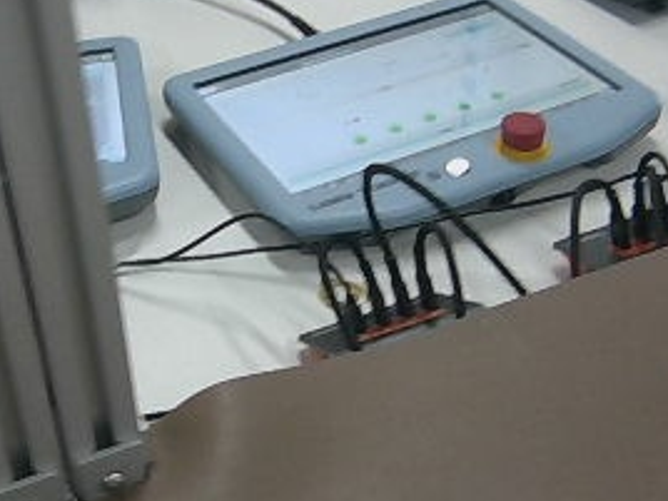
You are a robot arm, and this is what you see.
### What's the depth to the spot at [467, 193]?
From the lens, the spot at [467, 193] is about 0.750 metres away.

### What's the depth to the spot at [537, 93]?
From the lens, the spot at [537, 93] is about 0.850 metres away.

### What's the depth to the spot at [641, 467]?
From the lens, the spot at [641, 467] is about 0.475 metres away.

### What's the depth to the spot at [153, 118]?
From the lens, the spot at [153, 118] is about 0.874 metres away.

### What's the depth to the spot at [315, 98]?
From the lens, the spot at [315, 98] is about 0.845 metres away.

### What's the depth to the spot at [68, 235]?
From the lens, the spot at [68, 235] is about 0.382 metres away.

